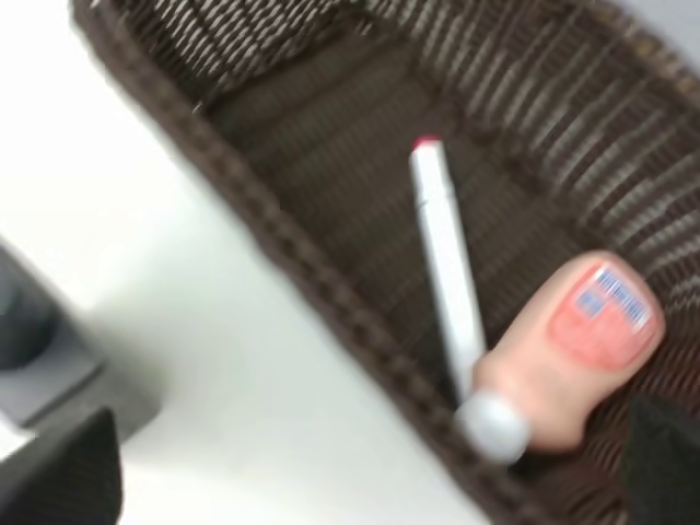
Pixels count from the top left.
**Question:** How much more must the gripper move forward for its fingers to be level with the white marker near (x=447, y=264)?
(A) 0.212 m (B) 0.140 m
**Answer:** A

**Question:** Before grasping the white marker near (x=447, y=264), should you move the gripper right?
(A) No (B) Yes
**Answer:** B

